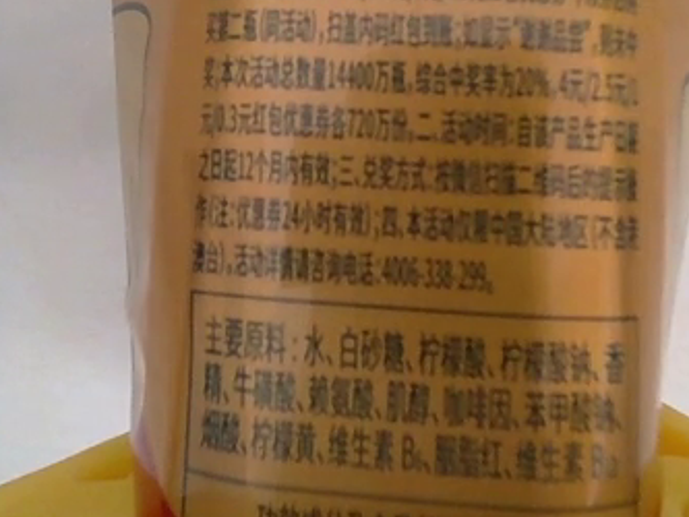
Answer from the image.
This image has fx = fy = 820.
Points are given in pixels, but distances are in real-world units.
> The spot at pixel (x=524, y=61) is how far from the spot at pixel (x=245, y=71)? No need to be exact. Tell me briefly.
That's roughly 21 mm.
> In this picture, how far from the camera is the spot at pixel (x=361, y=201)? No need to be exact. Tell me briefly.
About 60 mm from the camera.
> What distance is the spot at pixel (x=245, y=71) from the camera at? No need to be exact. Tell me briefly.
Estimated at 62 mm.
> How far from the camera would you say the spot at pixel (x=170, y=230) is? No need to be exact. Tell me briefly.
66 mm, roughly.
